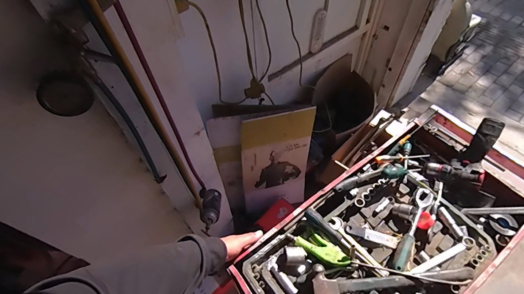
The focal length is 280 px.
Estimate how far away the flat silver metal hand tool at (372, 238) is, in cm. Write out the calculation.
Opposite edges: (345, 228), (397, 244)
Actual span across the view ≈ 13.7 cm
Apparent span = √((397 - 345)² + (244 - 228)²) = 54 px
Distance = focal length · actual span / apparent span = 280 · 13.7 / 54 = 71.0 cm
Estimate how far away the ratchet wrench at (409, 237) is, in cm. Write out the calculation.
Opposite edges: (427, 189), (394, 270)
Actual span across the view ≈ 21.8 cm
Apparent span = √((427 - 394)² + (270 - 189)²) = 87 px
Distance = focal length · actual span / apparent span = 280 · 21.8 / 87 = 70.2 cm
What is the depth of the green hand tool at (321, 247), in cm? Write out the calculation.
Opposite edges: (299, 235), (348, 265)
Actual span across the view ≈ 13.6 cm
Apparent span = √((348 - 299)² + (265 - 235)²) = 57 px
Distance = focal length · actual span / apparent span = 280 · 13.6 / 57 = 66.8 cm
